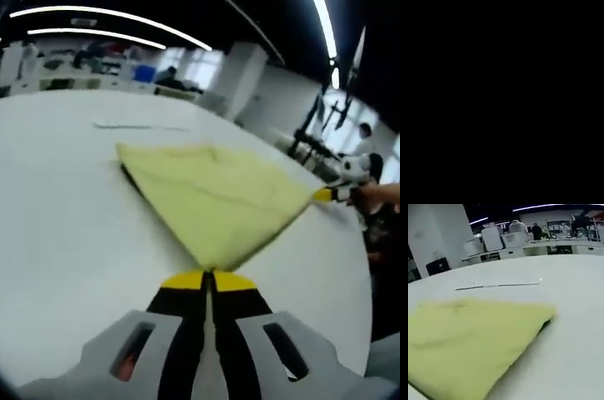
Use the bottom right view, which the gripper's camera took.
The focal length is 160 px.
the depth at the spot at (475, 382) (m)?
Approximately 0.128 m

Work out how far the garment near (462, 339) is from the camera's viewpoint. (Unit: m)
Approximately 0.201 m

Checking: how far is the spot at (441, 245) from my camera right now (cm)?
Approximately 261.5 cm

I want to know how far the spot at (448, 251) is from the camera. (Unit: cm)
Approximately 270.0 cm

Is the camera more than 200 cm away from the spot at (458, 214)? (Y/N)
Y

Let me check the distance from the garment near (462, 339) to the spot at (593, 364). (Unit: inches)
Approximately 6.4 in

